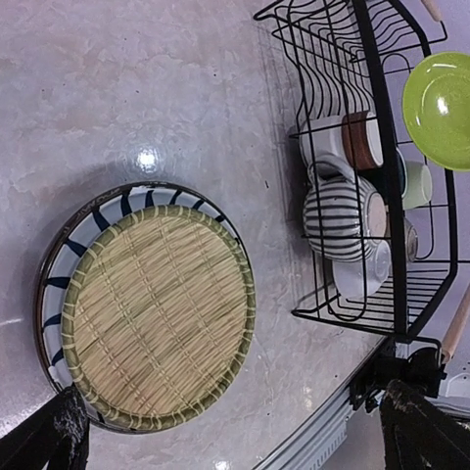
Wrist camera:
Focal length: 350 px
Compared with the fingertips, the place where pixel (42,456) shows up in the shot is lower.
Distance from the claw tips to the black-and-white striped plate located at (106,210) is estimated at 6.9 inches.
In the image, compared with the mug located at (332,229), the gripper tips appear lower.
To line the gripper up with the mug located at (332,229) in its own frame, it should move 4.4 inches to the right and 2.6 inches down.
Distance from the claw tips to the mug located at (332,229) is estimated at 11.6 inches.
